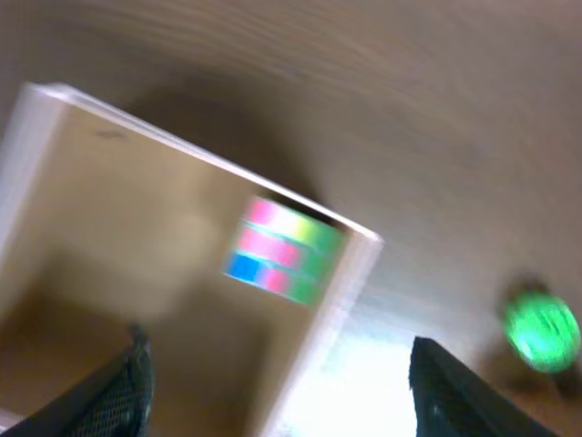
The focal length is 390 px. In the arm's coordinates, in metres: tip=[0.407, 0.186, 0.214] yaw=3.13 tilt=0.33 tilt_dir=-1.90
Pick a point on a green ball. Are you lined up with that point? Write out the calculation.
Green ball: pixel (540, 322)
Where the gripper would land: (245, 241)
Gap right in the picture: about 0.246 m
Gap up in the picture: about -0.076 m
Picture right, in the arm's axes = (cos(yaw), sin(yaw)) = (cos(3.13), sin(3.13)) = (-1.000, 0.012)
Picture up, in the arm's axes = (-sin(yaw), cos(yaw)) = (-0.012, -1.000)
Move = gap right * picture right + gap up * picture up = 0.246 * (-1.000, 0.012) + (-0.076) * (-0.012, -1.000) = (-0.245, 0.079) m
New position = tip + move = (0.407, 0.186) + (-0.245, 0.079) = (0.162, 0.265) m
Length of the move = sqrt((-0.245)^2 + 0.079^2) = 0.257 m
Lined up (within 0.02 m)? 0.257 >= 0.02, so no
